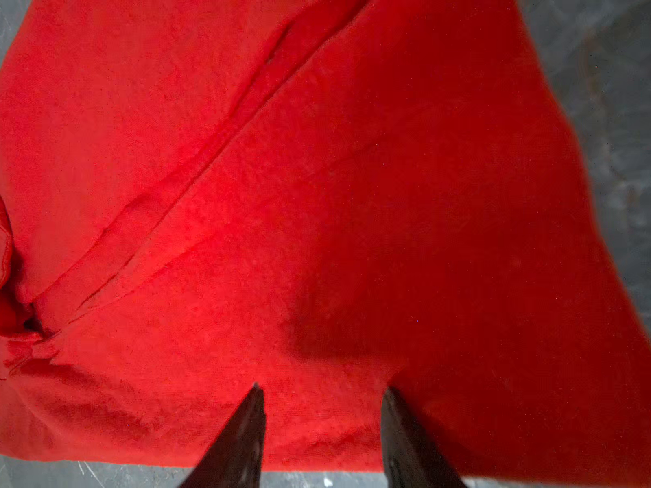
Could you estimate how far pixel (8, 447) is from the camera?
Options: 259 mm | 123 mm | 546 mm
259 mm
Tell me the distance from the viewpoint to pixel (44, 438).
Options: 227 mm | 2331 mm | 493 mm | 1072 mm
227 mm
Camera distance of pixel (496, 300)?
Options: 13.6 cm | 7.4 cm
7.4 cm
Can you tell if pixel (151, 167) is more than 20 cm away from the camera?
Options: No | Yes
No
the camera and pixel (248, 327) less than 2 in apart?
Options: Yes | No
No
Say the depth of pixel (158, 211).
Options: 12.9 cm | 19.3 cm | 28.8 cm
12.9 cm
